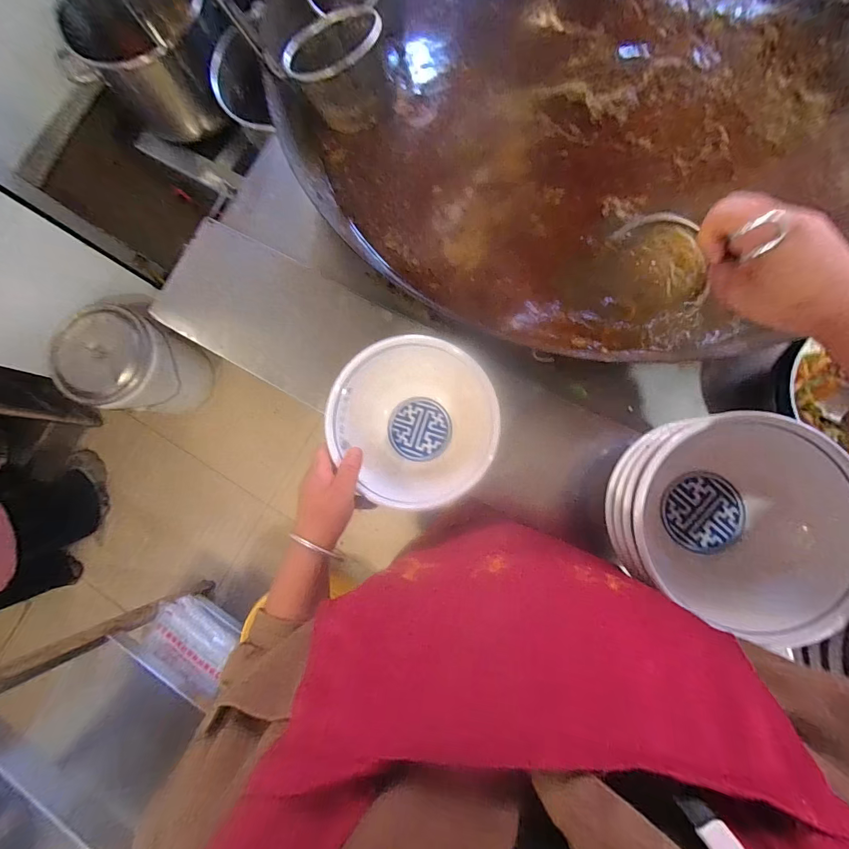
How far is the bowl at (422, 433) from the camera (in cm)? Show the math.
Endpoints: (323, 422), (501, 422)
Real size ≈ 21.9 cm
Size in pixels = 501 − 323 = 178 px
Focal length ≈ 390 px
Depth = focal length × real size / size in pixels = 390 × 21.9 / 178 = 48.0 cm
